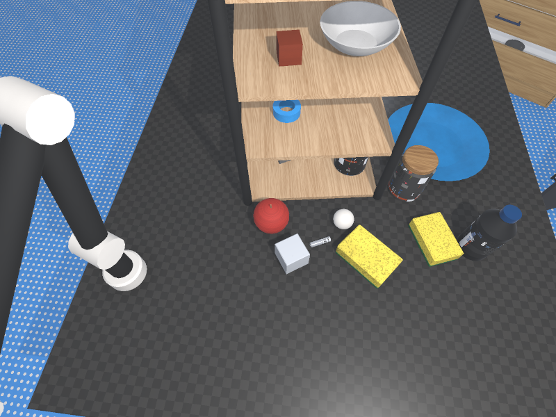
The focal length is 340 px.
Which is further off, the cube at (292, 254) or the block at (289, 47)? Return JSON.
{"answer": "cube"}
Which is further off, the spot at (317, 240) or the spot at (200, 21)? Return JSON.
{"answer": "spot at (200, 21)"}
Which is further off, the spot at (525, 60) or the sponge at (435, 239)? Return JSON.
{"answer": "spot at (525, 60)"}
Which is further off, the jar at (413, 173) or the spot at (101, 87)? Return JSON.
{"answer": "spot at (101, 87)"}
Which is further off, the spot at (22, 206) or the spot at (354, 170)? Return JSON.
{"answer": "spot at (354, 170)"}
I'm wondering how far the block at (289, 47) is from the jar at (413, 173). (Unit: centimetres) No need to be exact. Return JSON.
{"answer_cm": 35}
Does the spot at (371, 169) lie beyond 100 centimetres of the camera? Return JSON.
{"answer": false}
